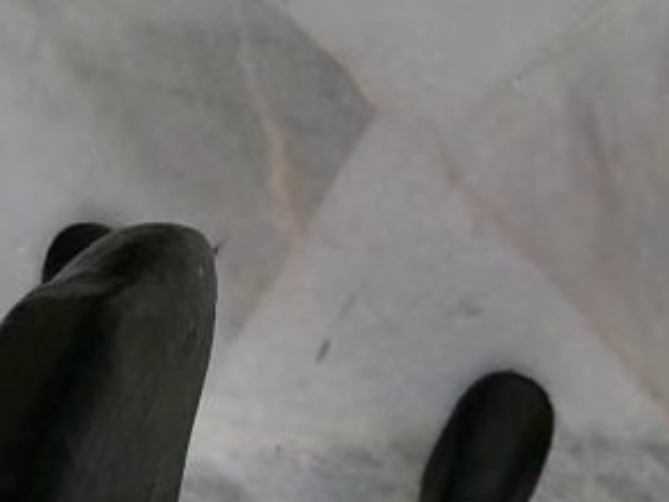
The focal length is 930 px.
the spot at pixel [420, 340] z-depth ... 0.67 m.
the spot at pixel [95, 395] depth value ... 0.07 m.
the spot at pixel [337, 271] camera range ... 0.69 m.
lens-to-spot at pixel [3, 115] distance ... 0.74 m.
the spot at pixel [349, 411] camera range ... 0.68 m.
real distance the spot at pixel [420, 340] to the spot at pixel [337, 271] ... 0.08 m.
